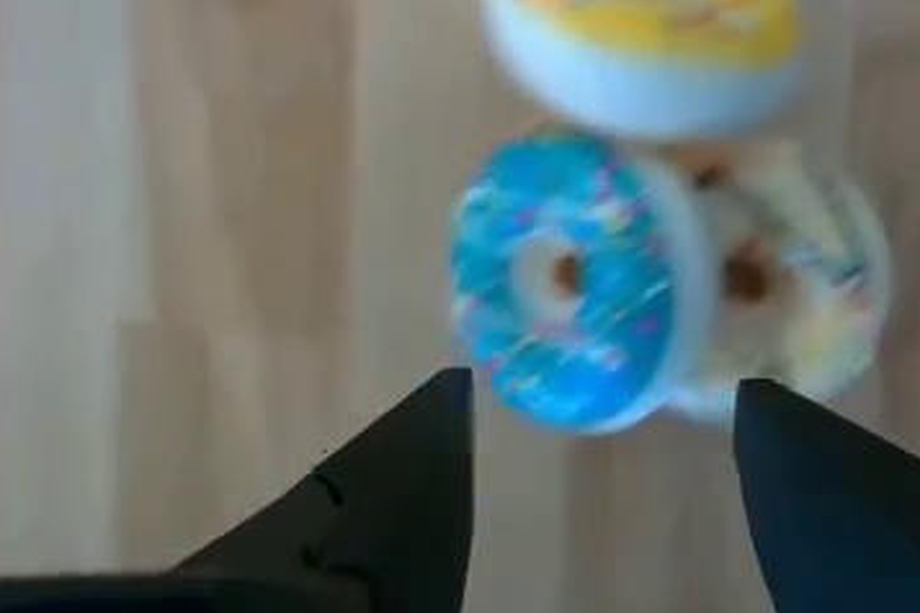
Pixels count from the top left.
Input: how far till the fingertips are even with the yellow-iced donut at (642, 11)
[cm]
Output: 3.7 cm
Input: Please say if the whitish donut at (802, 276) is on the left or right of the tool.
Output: right
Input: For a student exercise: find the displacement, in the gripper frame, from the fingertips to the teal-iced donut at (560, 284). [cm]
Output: left by 0.7 cm / up by 0.7 cm / forward by 2.9 cm
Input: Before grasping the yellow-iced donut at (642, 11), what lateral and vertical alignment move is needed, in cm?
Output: right by 0.5 cm / up by 4.8 cm
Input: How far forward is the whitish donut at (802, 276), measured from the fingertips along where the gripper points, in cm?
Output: 3.7 cm
